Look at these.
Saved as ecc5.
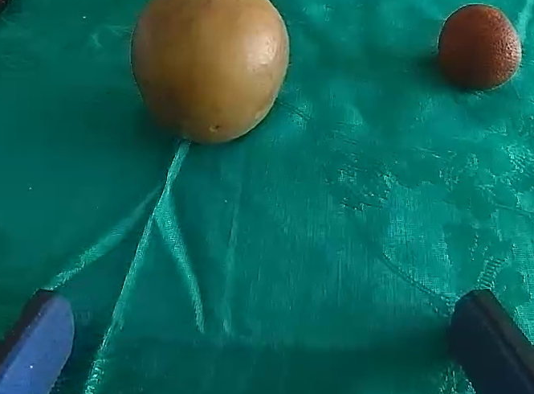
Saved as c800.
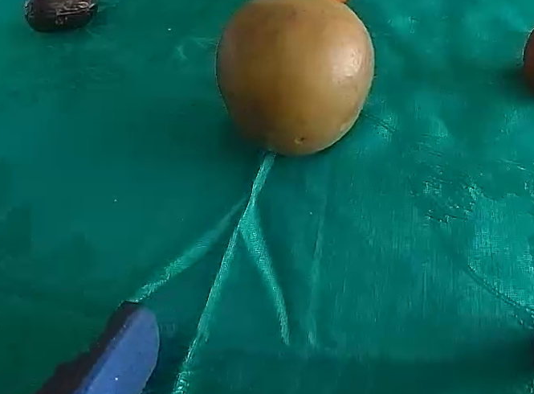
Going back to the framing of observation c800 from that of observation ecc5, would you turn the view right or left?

left

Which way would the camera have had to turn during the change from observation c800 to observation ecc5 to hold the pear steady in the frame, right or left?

left

